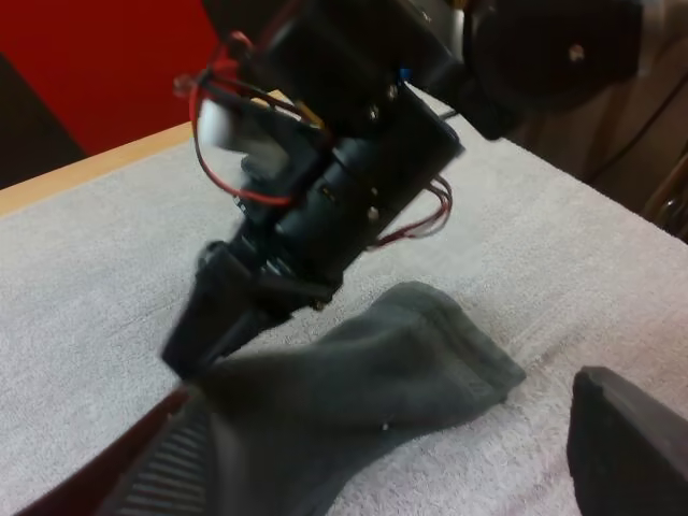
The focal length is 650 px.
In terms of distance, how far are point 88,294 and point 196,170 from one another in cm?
18.5

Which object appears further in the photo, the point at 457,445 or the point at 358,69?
the point at 457,445

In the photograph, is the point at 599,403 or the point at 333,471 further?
the point at 333,471

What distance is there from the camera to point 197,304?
319mm

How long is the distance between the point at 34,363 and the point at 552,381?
40.2cm

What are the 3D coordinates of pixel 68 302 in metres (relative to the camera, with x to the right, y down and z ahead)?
(-0.239, 0.027, 0.542)

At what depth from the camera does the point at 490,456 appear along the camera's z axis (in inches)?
18.86

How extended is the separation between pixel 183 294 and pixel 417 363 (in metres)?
0.207

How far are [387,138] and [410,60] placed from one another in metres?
0.032

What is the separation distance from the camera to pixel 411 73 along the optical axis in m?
0.262

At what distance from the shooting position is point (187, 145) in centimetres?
70.2

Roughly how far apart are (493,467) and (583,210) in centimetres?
33.0

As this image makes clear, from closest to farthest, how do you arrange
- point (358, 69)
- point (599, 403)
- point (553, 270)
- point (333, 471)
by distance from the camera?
1. point (599, 403)
2. point (358, 69)
3. point (333, 471)
4. point (553, 270)

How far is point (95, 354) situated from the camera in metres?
0.509

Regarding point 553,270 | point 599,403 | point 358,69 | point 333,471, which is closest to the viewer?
point 599,403

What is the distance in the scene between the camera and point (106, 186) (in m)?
0.644

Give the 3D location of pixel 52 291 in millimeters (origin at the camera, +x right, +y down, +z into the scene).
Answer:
(-254, 18, 547)

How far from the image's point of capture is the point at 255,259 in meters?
0.303

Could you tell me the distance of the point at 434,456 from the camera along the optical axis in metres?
0.475

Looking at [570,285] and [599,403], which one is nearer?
[599,403]

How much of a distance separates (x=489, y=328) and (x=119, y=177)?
0.388m

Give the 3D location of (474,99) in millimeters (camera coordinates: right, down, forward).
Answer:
(48, -71, 275)

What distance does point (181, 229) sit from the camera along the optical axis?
614 mm
